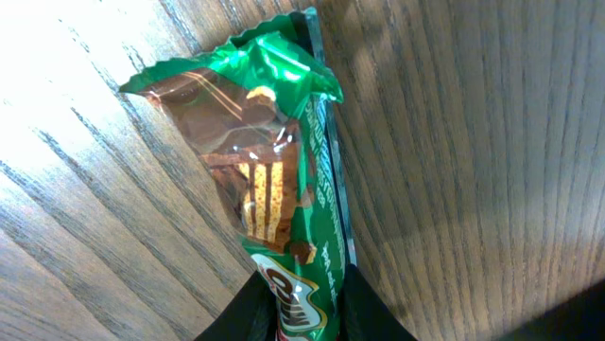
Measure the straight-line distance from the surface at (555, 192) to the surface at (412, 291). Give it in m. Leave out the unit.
0.066
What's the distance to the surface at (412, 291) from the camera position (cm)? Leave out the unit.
12.8
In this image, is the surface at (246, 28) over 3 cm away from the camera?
yes
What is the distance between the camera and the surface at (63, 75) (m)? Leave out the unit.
0.063
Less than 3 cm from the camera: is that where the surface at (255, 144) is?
no
